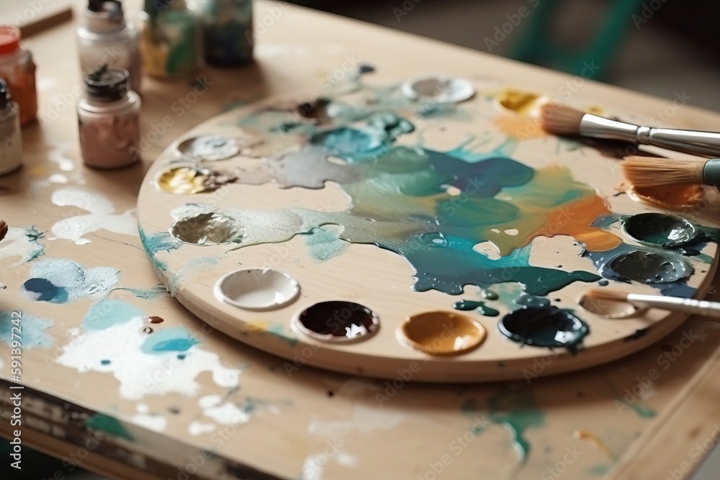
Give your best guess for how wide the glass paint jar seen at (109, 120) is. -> 0.04 m
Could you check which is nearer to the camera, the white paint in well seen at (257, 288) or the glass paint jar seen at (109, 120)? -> the white paint in well
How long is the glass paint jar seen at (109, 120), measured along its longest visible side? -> 0.06 m
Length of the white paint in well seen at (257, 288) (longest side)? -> 0.05 m
